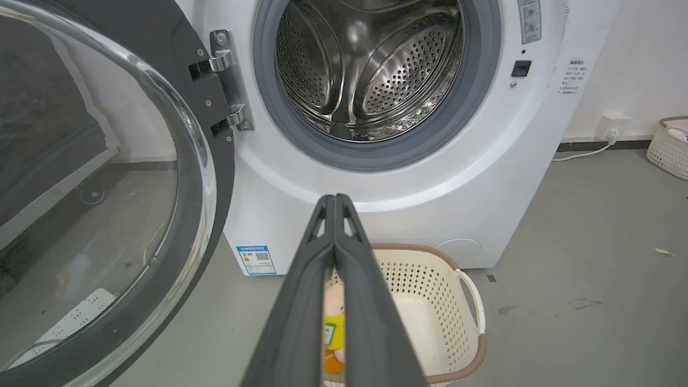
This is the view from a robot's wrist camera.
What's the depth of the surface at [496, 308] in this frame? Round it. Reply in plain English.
It's about 58 centimetres away.

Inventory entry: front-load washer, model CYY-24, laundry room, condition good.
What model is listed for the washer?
CYY-24

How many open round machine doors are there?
There is one open round door.

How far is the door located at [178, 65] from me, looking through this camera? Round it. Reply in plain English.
That's 28 centimetres.

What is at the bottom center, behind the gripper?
A cream plastic basket

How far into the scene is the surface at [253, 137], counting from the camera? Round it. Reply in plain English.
About 43 centimetres from the camera.

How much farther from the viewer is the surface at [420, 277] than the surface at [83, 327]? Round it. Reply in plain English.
Roughly 32 centimetres.

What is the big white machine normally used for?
Washing clothes

